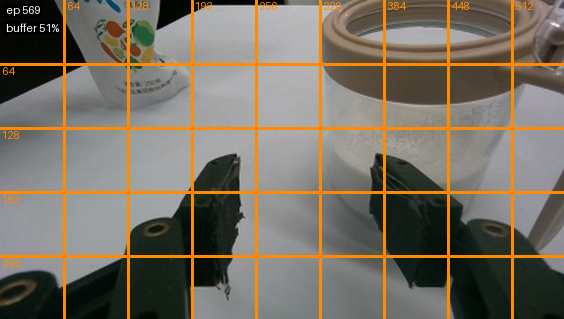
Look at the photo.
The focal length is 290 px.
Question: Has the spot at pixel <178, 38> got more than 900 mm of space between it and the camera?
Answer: No.

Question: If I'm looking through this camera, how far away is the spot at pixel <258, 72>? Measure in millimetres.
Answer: Roughly 308 mm.

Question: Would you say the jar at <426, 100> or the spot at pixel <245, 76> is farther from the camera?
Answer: The spot at pixel <245, 76>.

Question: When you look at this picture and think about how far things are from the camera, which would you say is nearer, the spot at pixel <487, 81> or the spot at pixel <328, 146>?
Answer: The spot at pixel <487, 81>.

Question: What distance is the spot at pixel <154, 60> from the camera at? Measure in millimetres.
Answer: Roughly 261 mm.

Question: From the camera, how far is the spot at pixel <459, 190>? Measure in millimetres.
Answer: Roughly 130 mm.

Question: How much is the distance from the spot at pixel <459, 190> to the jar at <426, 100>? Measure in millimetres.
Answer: Roughly 60 mm.

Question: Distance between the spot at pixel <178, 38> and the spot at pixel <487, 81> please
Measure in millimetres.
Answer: Roughly 436 mm.

